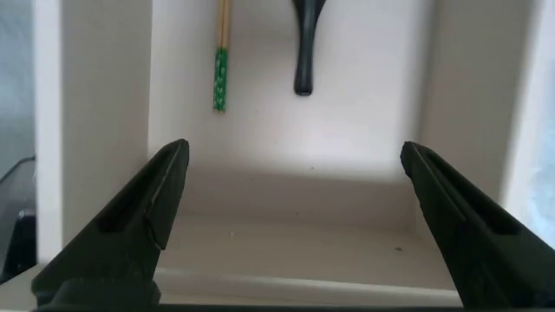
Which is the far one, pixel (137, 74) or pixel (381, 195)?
pixel (381, 195)
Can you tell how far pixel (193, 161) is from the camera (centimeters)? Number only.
35.6
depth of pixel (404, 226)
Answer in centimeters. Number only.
36.9
